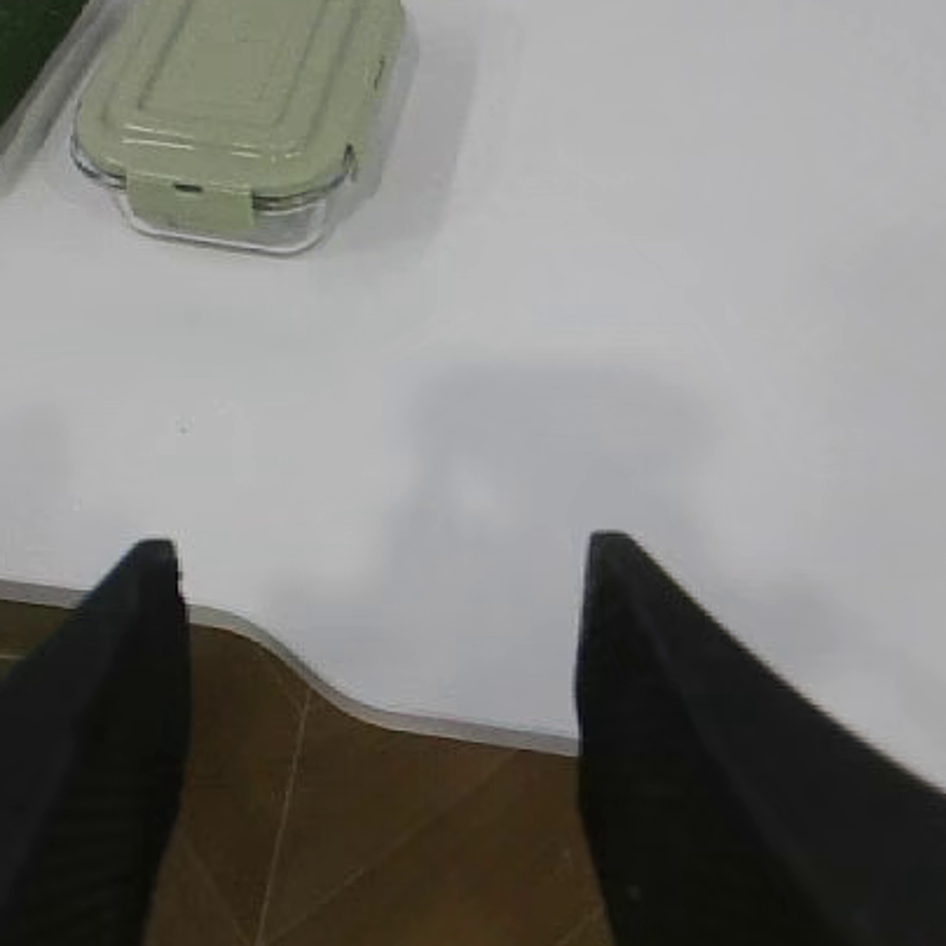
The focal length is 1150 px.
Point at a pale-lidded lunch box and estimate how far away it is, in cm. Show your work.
Position in the image: (237, 87)
Edges: (107, 46), (371, 126)
Span in pixels = sqrt((371 - 107)^2 + (126 - 46)^2) = 276 px
True span: about 10.5 cm
Distance = focal length * true span / span in pixels = 1150 * 10.5 / 276 = 43.8 cm
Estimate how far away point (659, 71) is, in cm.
49.0
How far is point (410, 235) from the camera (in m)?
0.444
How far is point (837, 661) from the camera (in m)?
0.343
